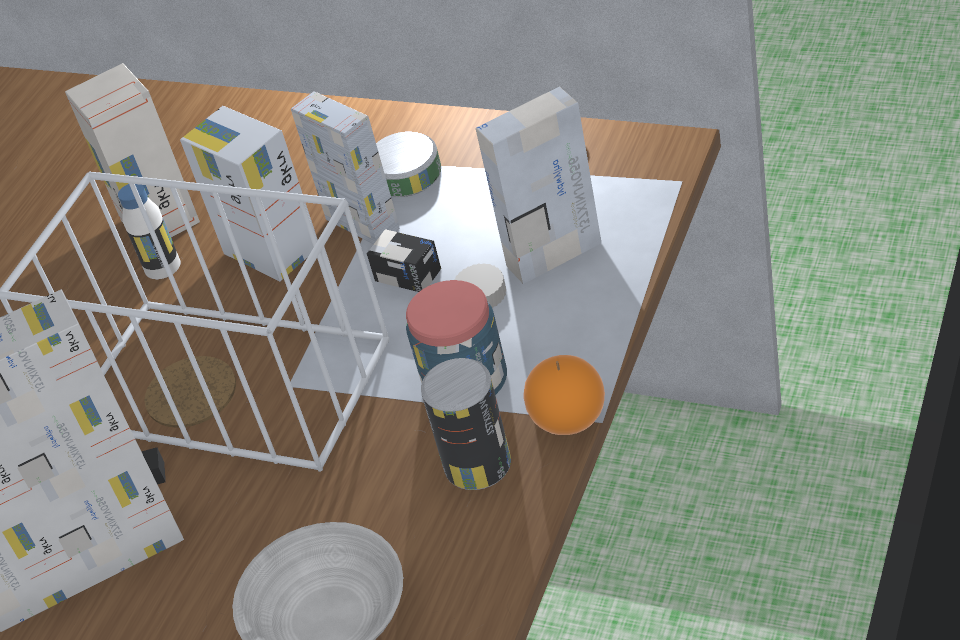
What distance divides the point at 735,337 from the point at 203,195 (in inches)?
33.13

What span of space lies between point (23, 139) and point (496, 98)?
615mm

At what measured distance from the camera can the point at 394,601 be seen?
1.473 metres

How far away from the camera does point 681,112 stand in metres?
2.068

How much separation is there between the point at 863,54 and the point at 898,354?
745mm

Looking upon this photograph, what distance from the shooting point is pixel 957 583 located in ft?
5.334

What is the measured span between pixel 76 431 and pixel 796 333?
4.430 feet

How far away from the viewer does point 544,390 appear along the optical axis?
157.3cm

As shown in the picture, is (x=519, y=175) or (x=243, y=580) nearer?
(x=243, y=580)

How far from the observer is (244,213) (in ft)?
5.905

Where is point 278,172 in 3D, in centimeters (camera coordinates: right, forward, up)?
(-21.8, 178.6, 15.9)

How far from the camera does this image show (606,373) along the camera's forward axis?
166.6 centimetres

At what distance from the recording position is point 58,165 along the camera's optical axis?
6.843 ft

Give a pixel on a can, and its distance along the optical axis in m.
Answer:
(409,162), 1.907 m

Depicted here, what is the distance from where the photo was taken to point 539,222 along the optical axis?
1738 millimetres

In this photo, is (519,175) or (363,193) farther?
(363,193)

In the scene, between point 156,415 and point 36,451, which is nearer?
point 36,451

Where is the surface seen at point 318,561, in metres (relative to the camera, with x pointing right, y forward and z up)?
(-0.150, 1.540, -0.225)
